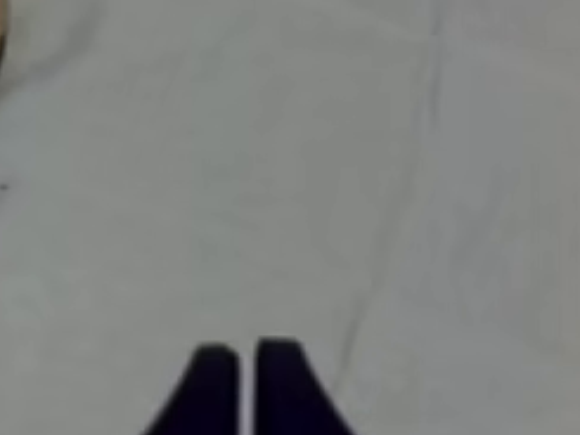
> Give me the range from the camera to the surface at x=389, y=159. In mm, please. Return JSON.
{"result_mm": 380}
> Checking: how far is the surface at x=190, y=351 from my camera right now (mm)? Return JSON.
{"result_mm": 300}
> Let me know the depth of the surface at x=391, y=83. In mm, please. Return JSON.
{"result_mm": 415}
